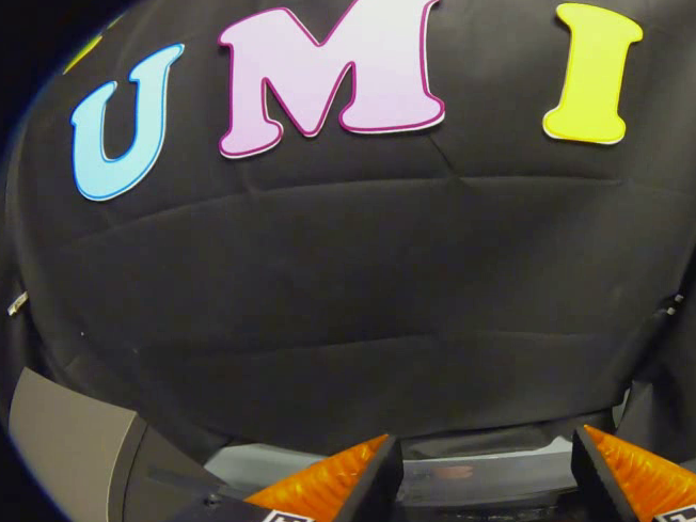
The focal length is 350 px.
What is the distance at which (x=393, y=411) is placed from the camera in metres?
0.72

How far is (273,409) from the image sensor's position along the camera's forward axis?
2.585ft

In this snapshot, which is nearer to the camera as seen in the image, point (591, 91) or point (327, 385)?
point (591, 91)

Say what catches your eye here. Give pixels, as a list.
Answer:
- top-loading washing machine (481,503)

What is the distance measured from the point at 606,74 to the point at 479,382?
0.73 m

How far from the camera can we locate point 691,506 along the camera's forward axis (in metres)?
0.03

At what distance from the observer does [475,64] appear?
42.3 centimetres

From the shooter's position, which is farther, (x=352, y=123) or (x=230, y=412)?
(x=230, y=412)

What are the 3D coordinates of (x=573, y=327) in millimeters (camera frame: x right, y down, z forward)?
(430, 144, 561)

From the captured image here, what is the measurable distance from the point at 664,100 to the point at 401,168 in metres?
0.48

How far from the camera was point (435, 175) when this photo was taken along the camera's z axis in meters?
0.51

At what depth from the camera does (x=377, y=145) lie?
19.92 inches

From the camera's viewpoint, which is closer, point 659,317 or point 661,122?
point 661,122

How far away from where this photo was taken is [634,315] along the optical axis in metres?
0.52

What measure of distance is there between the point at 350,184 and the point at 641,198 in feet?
1.63

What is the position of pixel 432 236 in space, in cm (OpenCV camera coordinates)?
(13.4, -4.6, 54.9)

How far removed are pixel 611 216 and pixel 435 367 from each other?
47.6 centimetres

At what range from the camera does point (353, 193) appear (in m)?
0.55
